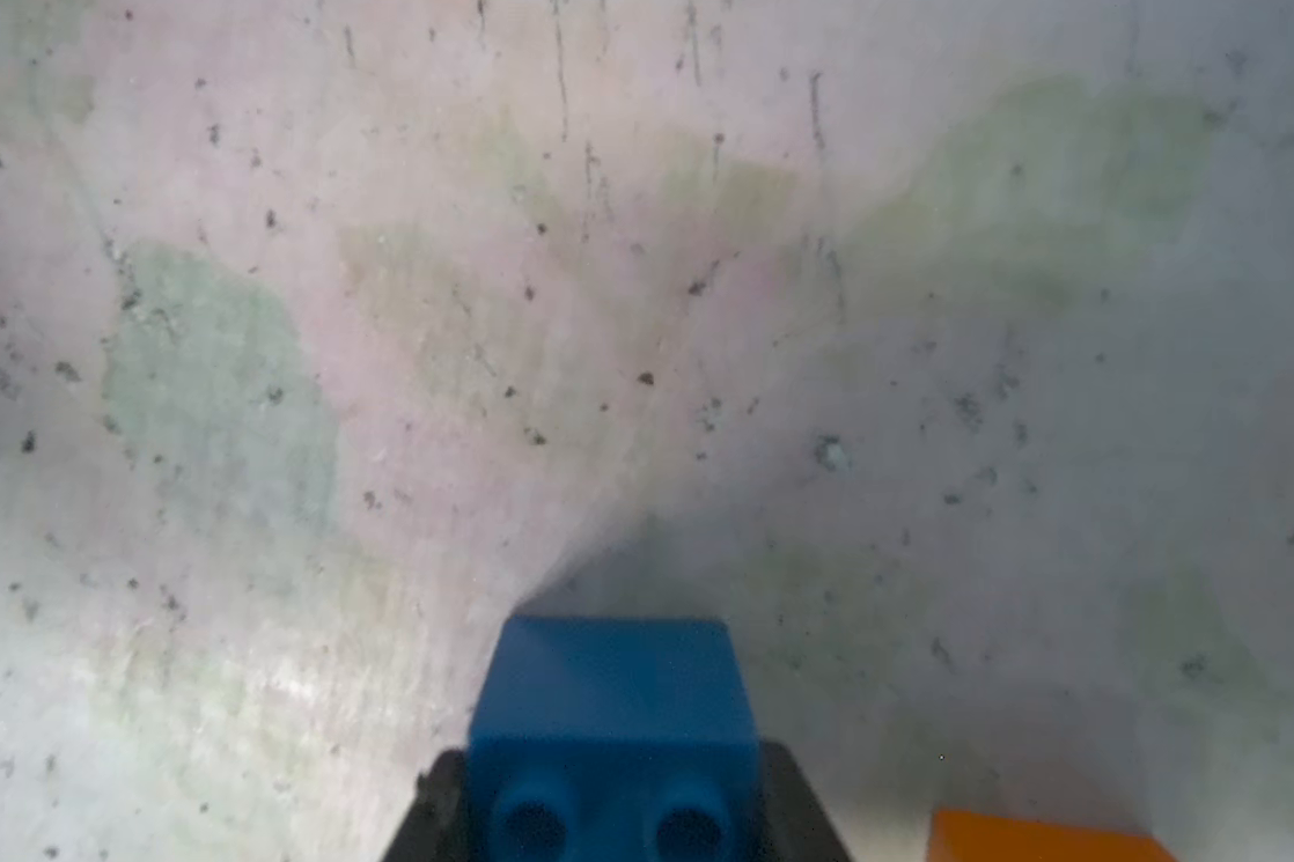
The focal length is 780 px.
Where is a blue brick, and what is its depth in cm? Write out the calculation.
Position in the image: (609, 739)
Endpoints: (469, 747), (758, 751)
Span in the image = √((758 − 469)² + (751 − 747)²) = 289 px
Real span ≈ 3.0 cm
Distance = focal length × real span ÷ span in the image = 780 × 3.0 ÷ 289 = 8.1 cm
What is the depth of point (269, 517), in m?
0.115
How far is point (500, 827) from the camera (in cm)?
8.1
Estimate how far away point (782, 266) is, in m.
0.110
